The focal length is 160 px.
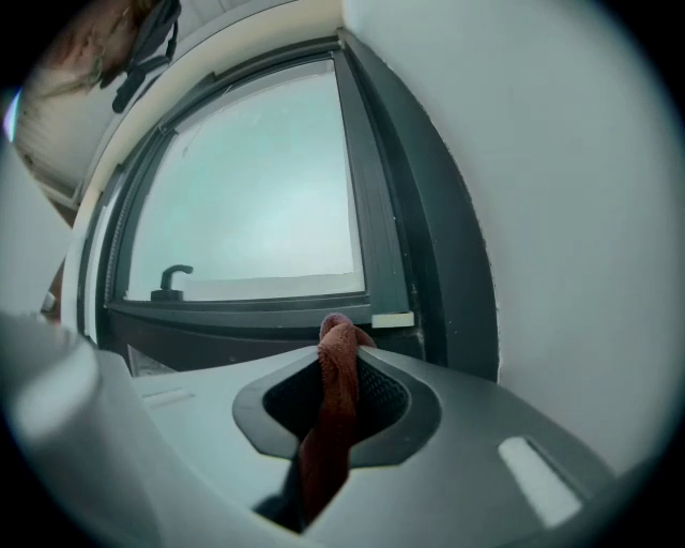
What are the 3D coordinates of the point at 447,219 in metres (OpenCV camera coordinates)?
(0.074, -0.034, 0.100)

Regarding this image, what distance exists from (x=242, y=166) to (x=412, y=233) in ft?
1.230

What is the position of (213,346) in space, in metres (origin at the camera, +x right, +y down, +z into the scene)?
(-0.149, 0.090, 0.147)

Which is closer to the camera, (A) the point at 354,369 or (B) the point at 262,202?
(A) the point at 354,369

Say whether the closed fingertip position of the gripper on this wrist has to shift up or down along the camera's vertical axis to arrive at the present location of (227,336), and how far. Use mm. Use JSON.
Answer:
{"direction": "down", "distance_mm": 21}

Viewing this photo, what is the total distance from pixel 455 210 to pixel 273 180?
0.962 ft

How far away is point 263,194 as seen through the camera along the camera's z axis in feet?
0.857

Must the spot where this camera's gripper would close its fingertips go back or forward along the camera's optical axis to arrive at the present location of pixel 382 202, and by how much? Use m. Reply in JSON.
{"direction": "forward", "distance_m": 0.030}

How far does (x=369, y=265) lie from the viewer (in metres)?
0.128

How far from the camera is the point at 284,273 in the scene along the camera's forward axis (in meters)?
0.228

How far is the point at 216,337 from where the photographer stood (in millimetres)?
148

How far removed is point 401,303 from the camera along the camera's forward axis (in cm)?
11.9

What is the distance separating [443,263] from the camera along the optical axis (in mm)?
97

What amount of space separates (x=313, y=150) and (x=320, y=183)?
0.090m

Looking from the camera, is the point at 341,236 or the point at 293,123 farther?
the point at 293,123

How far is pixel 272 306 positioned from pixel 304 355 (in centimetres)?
8.0

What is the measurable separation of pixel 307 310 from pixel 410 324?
0.278ft

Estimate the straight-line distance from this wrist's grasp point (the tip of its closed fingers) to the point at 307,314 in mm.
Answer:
39

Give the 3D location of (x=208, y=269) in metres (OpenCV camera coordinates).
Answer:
(-0.246, 0.002, 0.246)

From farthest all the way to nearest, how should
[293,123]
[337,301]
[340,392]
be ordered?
1. [293,123]
2. [337,301]
3. [340,392]

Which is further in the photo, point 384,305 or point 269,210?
point 269,210

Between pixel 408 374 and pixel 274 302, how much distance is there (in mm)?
135

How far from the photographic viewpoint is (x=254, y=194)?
26.4 cm

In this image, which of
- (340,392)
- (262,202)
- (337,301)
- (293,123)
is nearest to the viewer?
(340,392)

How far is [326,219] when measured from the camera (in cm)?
23.7

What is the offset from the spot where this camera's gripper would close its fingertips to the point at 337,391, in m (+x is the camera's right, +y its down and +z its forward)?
(0.004, 0.018, -0.026)

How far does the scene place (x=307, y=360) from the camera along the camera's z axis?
0.081m
